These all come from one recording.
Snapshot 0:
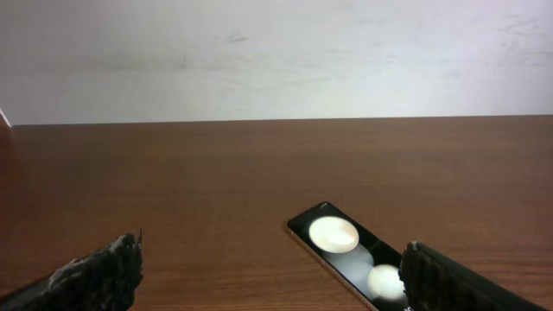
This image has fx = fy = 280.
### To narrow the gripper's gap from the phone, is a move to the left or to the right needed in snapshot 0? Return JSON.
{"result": "right"}

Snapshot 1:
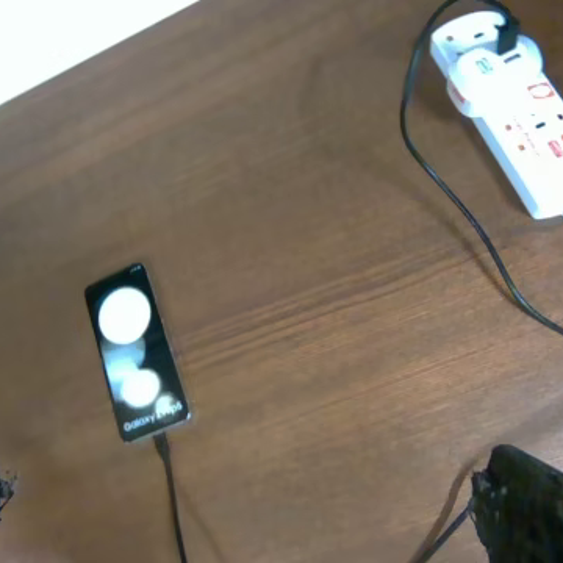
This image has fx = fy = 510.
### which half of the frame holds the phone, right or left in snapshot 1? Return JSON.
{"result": "left"}

